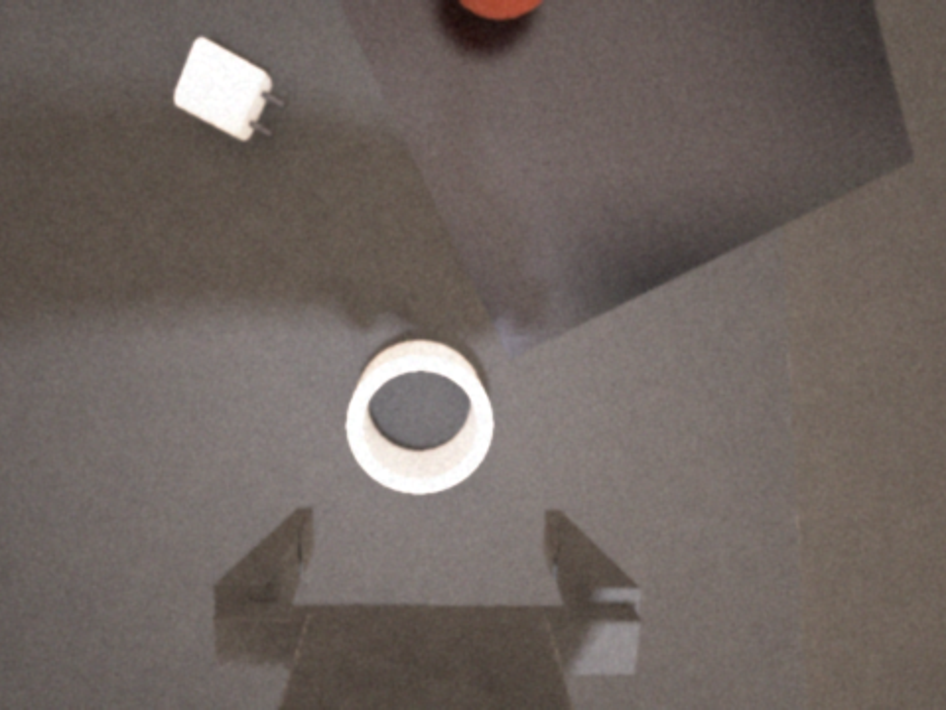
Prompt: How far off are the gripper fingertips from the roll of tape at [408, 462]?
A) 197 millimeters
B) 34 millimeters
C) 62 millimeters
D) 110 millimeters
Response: A) 197 millimeters

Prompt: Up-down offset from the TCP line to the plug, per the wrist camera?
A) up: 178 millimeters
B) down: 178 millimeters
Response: A) up: 178 millimeters

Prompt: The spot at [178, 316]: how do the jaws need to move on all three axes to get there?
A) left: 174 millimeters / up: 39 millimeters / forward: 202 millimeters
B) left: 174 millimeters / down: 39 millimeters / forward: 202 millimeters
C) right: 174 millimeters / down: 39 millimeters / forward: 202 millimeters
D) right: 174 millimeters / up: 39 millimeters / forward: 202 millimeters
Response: A) left: 174 millimeters / up: 39 millimeters / forward: 202 millimeters

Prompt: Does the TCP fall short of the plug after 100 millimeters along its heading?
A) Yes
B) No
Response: A) Yes

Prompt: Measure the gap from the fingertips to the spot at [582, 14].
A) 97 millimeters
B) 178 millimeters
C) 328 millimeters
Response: C) 328 millimeters

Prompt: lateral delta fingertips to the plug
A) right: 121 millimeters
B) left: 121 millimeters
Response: B) left: 121 millimeters

